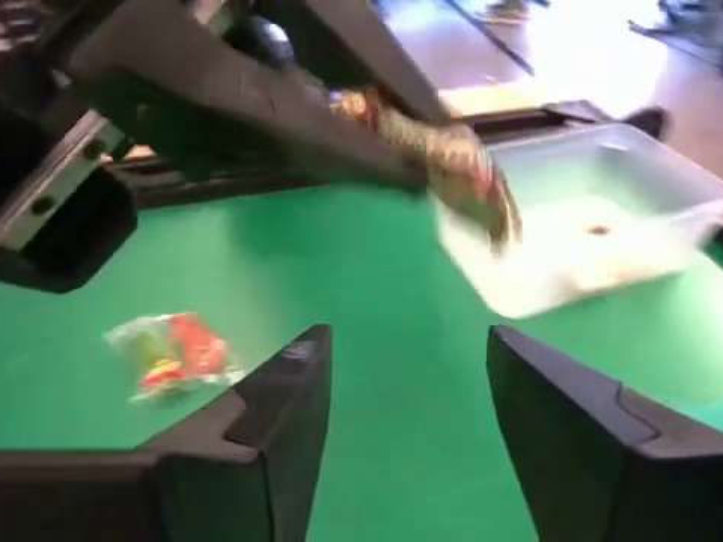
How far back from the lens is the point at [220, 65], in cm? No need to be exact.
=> 11 cm.
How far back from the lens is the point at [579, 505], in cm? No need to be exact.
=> 7 cm.
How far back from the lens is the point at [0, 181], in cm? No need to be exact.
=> 13 cm.
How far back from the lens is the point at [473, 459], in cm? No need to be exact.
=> 26 cm.
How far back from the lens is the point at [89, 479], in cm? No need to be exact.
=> 3 cm.
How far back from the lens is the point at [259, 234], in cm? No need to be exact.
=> 42 cm.
